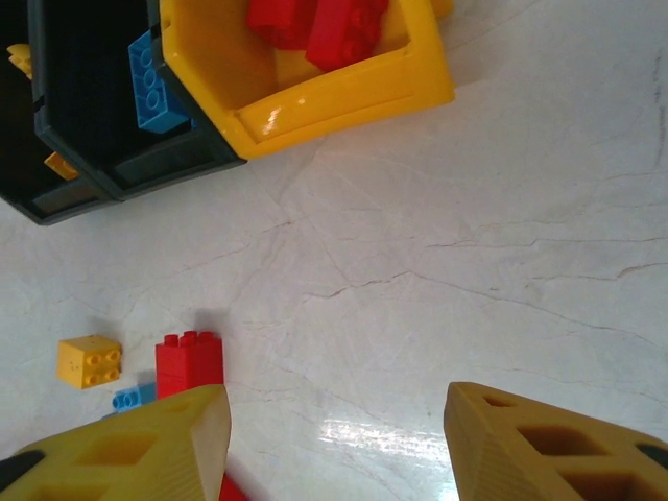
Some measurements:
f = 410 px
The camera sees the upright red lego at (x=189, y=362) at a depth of 0.26 meters.
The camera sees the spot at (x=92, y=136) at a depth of 0.27 meters.
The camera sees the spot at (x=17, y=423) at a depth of 0.44 meters.
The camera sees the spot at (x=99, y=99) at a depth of 0.28 meters.
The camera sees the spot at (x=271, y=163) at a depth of 0.26 meters.
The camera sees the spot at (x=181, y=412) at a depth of 0.08 meters.
